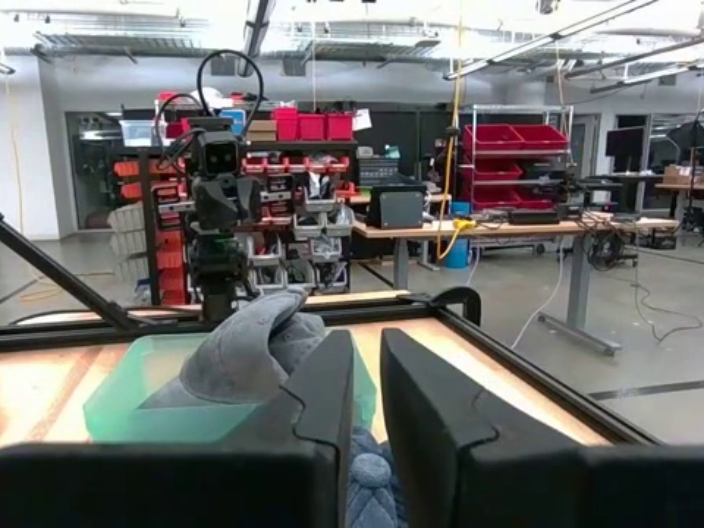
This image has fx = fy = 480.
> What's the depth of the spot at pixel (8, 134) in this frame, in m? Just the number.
4.5
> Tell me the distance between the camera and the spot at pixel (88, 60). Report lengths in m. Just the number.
4.8
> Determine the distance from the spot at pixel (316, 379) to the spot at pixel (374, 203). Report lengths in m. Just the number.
2.3
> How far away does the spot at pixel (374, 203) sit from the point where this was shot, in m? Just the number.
2.3
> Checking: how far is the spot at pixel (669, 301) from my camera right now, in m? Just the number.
3.5
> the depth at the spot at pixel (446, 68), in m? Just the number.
5.1
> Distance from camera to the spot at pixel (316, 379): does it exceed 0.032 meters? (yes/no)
Yes
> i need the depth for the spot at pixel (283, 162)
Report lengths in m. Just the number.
2.3
